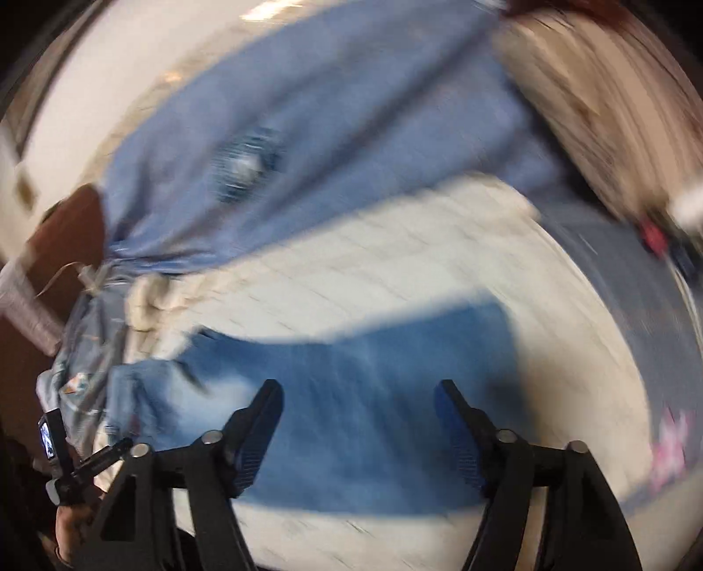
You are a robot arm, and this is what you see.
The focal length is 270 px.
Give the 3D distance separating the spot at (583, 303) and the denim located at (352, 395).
~11.0 in
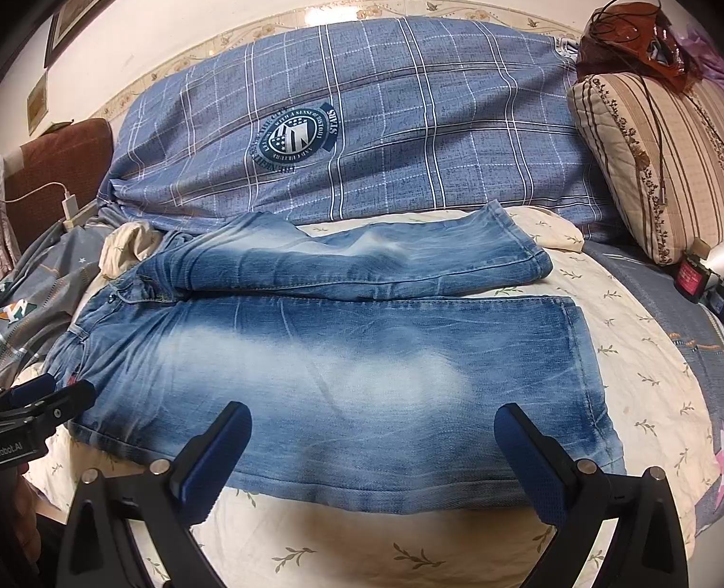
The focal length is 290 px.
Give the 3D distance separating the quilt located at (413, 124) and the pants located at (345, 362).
~15.6 in
